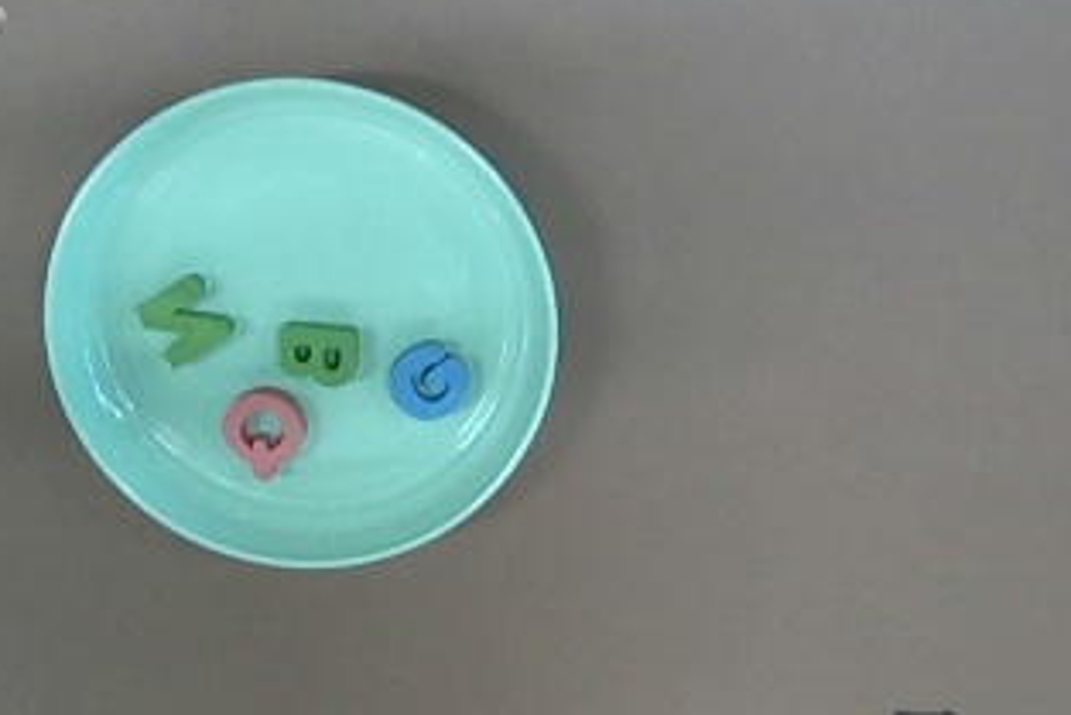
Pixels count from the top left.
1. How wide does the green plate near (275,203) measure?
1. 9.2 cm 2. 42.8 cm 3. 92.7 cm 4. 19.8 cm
4
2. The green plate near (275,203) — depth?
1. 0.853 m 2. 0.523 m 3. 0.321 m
2
